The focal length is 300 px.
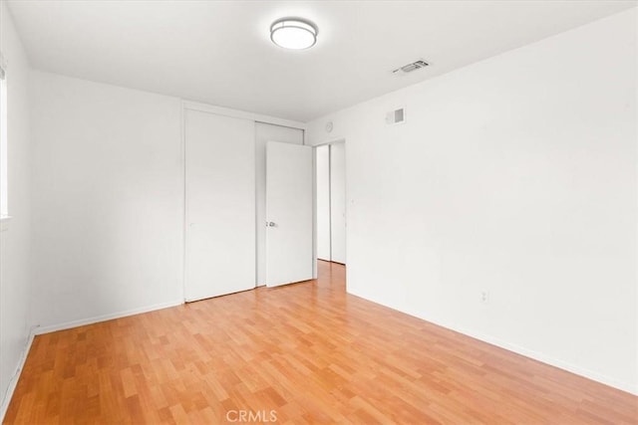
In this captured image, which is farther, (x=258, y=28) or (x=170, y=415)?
(x=258, y=28)

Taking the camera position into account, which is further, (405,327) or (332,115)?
(332,115)

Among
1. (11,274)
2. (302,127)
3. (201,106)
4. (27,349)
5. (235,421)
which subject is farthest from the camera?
(302,127)

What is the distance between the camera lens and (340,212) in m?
6.39

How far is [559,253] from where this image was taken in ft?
7.71

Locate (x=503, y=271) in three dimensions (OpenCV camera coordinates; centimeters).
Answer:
(164, 52, 266)

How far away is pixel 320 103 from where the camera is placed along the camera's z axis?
4.00 m

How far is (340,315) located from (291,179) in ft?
7.35

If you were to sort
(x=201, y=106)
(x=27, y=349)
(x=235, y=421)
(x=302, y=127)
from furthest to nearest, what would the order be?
(x=302, y=127) → (x=201, y=106) → (x=27, y=349) → (x=235, y=421)

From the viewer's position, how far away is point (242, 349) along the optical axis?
2.60 m

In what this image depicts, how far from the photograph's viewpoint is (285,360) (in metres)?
2.42

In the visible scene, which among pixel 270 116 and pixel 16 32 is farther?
pixel 270 116

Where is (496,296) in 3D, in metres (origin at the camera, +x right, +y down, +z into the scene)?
(1.60, 0.75, 2.70)

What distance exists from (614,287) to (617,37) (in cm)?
174

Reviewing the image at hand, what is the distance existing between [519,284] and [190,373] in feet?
9.03

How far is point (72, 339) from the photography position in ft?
9.23

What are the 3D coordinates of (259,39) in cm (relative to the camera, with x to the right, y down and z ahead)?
(-47, -137, 238)

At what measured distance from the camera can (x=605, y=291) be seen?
7.05 ft

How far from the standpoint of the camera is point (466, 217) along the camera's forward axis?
2916 millimetres

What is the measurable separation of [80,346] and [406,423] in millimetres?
2790

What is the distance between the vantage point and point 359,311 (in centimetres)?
353

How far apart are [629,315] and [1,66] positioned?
4379 millimetres

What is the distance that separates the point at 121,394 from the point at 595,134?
3.77 m
